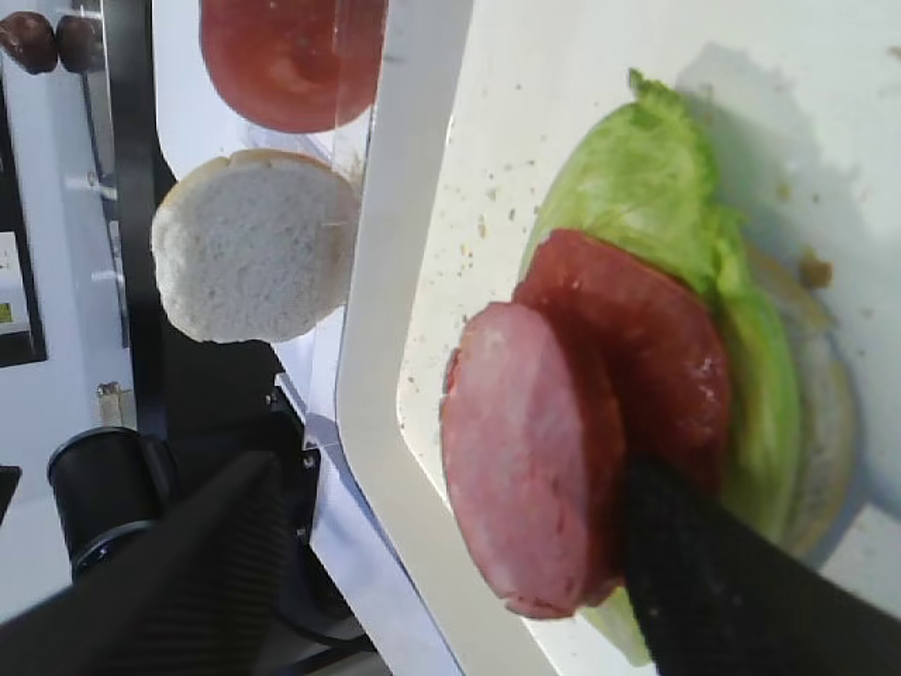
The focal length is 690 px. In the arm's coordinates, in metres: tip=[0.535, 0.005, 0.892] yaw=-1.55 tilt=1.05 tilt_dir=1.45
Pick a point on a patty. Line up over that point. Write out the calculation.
Patty: at (527, 449)
Spot straight below the gripper: (501, 445)
Error right in the picture ~ 0.007 m
Error up in the picture ~ 0.002 m
Picture right, in the arm's axes = (cos(yaw), sin(yaw)) = (cos(-1.55), sin(-1.55)) = (0.021, -1.000)
Picture up, in the arm's axes = (-sin(yaw), cos(yaw)) = (1.000, 0.021)
Move = error right * picture right + error up * picture up = 0.007 * (0.021, -1.000) + 0.002 * (1.000, 0.021) = (0.002, -0.007) m
Goal = tip + move = (0.535, 0.005) + (0.002, -0.007) = (0.537, -0.002) m
Length of the move = sqrt(0.002**2 + (-0.007)**2) = 0.007 m
Lined up already (within 0.02 m)? 0.007 < 0.02, so yes
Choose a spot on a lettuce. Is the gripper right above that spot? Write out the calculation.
Lettuce: at (663, 183)
Spot straight below the gripper: (501, 445)
Error right in the picture ~ 0.000 m
Error up in the picture ~ 0.047 m
Picture right, in the arm's axes = (cos(yaw), sin(yaw)) = (cos(-1.55), sin(-1.55)) = (0.021, -1.000)
Picture up, in the arm's axes = (-sin(yaw), cos(yaw)) = (1.000, 0.021)
Move = error right * picture right + error up * picture up = 0.000 * (0.021, -1.000) + 0.047 * (1.000, 0.021) = (0.047, 0.001) m
Goal = tip + move = (0.535, 0.005) + (0.047, 0.001) = (0.582, 0.006) m
Length of the move = sqrt(0.047**2 + 0.001**2) = 0.047 m
Lined up (within 0.02 m)? 0.047 >= 0.02, so no
